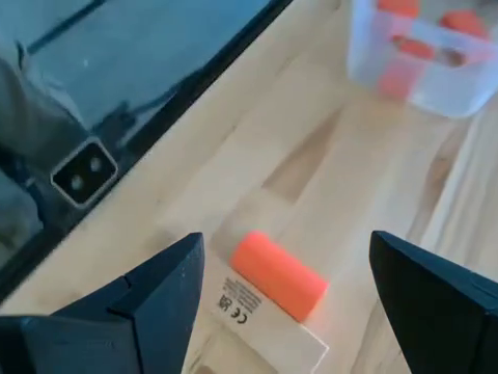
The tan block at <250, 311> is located 0.12 meters from the end effector's fingertips.
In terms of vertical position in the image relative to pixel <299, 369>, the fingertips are further up.
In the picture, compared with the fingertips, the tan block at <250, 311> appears lower.
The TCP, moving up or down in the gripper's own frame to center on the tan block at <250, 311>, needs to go 0.09 meters down.
